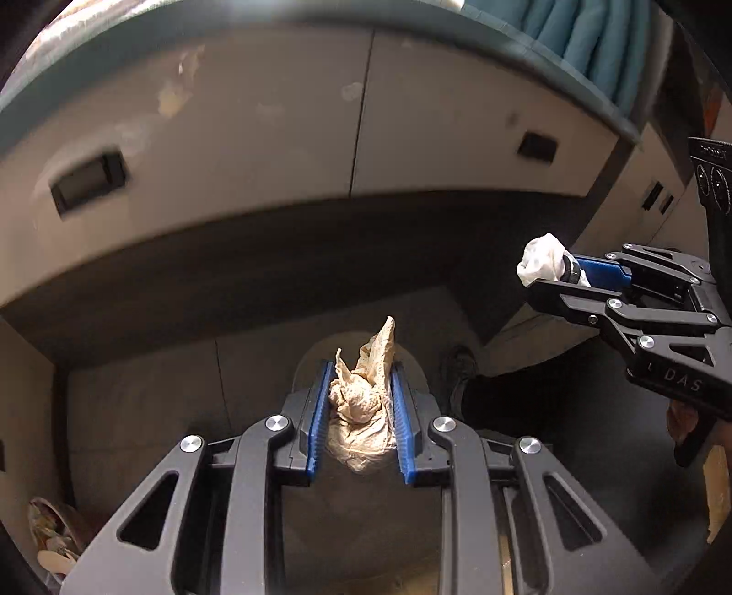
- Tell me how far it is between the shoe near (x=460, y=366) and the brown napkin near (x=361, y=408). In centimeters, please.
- roughly 67.8 centimetres
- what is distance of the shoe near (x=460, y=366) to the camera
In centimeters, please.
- Roughly 71.3 centimetres.
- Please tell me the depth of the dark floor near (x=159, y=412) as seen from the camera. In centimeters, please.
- Estimated at 60.2 centimetres.
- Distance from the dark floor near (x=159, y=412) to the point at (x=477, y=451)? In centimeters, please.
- They're about 85.1 centimetres apart.
